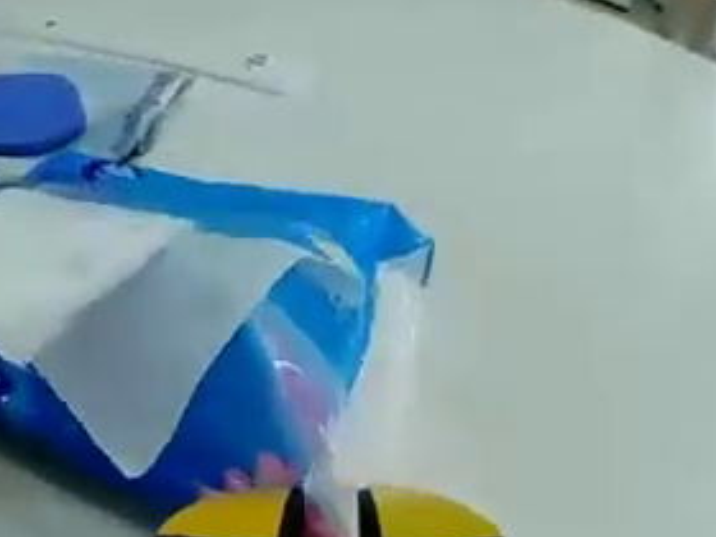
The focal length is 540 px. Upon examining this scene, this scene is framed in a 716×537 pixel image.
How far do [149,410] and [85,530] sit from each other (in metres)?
0.06

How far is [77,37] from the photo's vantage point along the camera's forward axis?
14.31 inches

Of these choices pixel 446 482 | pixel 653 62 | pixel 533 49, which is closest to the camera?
pixel 446 482

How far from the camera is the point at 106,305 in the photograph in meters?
0.11

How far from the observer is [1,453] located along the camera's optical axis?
5.41 inches

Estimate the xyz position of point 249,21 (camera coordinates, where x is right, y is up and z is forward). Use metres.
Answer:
(-0.090, 0.210, 0.419)

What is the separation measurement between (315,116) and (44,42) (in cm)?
24.5

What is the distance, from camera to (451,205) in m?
0.27

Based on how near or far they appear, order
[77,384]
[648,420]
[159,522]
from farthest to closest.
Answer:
[648,420]
[159,522]
[77,384]

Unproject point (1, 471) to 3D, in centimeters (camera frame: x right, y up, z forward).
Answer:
(-11.0, -6.5, 13.3)

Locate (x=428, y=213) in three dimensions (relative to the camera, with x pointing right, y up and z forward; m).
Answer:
(0.034, 0.027, 0.261)

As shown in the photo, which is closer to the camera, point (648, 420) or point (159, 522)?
point (159, 522)

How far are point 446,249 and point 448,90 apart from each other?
17.4 cm

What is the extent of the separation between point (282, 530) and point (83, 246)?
0.08 metres

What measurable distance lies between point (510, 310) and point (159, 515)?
0.515ft

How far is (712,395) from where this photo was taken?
8.03 inches

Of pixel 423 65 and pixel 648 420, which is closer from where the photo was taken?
pixel 648 420

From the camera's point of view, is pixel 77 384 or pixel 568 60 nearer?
pixel 77 384

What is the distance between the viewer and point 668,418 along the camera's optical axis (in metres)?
0.19

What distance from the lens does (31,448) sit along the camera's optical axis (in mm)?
142

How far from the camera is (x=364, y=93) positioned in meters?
0.34

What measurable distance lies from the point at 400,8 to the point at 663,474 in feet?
1.58

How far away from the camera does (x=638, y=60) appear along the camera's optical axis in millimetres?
560
